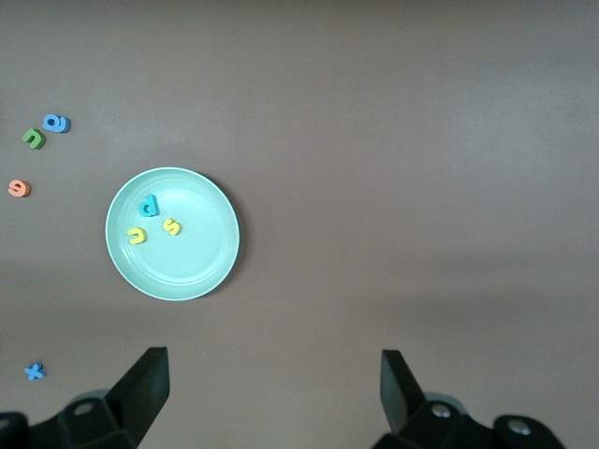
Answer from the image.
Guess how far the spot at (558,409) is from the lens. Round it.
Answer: Roughly 0.57 m
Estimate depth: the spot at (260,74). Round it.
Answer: Roughly 0.52 m
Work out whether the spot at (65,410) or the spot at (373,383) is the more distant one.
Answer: The spot at (373,383)
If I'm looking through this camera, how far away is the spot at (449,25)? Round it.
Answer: Roughly 0.51 m
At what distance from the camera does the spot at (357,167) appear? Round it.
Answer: Roughly 0.54 m
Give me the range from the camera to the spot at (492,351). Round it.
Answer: Roughly 0.56 m
